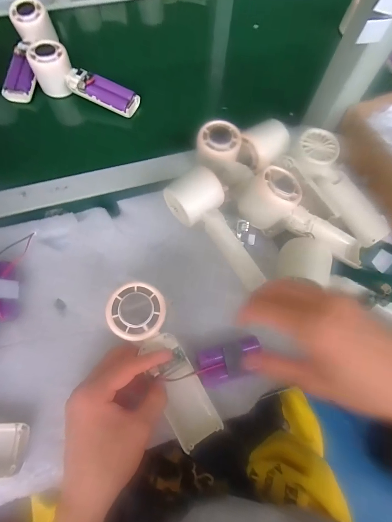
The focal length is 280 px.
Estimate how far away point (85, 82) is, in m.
0.393
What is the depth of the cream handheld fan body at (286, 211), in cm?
33.3
